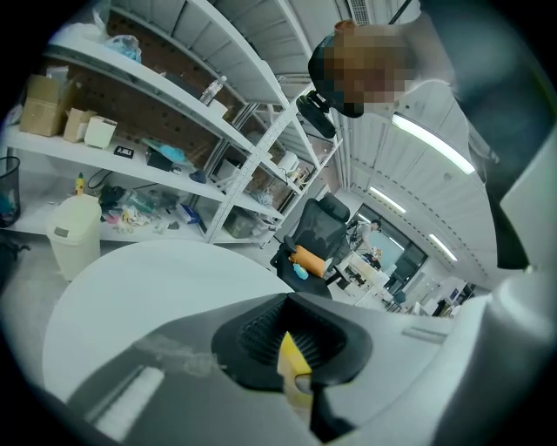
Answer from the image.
point x=344, y=297 depth (from camera) (meters): 2.2
point x=386, y=239 distance from lens (meters): 4.0
point x=397, y=224 depth (from camera) (meters): 3.8
camera depth of point x=177, y=206 (meters): 1.0
